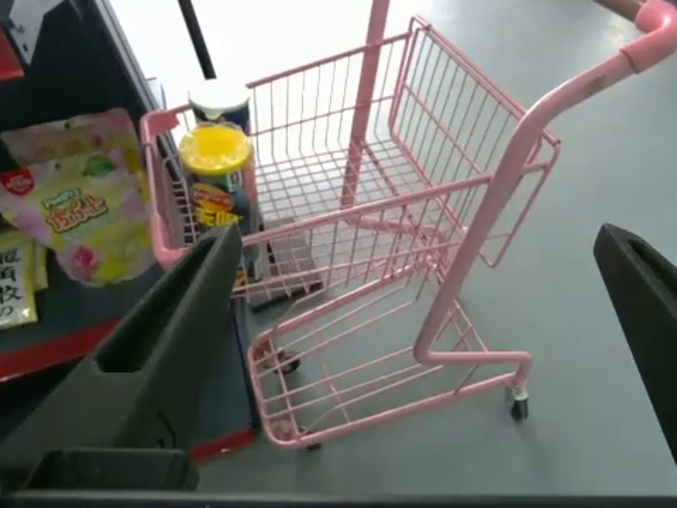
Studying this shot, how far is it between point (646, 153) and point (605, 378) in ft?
3.306

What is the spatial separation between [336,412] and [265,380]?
0.183 m

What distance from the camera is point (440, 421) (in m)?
1.086

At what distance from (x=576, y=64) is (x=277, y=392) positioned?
2.118 meters

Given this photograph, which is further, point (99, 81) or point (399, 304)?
point (399, 304)

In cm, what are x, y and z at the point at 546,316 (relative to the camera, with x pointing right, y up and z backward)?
(57.8, -17.5, -123.8)

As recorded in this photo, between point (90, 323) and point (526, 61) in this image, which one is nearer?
point (90, 323)

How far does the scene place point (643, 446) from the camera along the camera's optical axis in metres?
1.003

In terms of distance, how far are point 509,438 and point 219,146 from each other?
3.093 feet

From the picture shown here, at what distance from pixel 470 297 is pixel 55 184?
100.8 cm

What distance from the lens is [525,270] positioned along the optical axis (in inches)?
52.68

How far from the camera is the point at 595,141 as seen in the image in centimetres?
170.4

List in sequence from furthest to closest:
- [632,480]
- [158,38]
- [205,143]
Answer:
1. [158,38]
2. [632,480]
3. [205,143]

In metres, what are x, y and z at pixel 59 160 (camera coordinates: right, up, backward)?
(-0.378, 0.128, -0.669)

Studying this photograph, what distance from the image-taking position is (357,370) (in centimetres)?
113.9

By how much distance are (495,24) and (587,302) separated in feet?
6.210

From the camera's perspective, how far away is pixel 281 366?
1055 mm

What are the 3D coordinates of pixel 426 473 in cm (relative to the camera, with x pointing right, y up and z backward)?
(19.8, -48.8, -101.5)

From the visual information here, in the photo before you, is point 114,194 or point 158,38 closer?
point 114,194

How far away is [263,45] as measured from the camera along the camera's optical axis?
2256 millimetres

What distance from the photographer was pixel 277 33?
234.0cm

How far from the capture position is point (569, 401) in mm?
1088

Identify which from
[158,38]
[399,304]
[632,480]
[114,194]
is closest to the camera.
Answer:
[114,194]
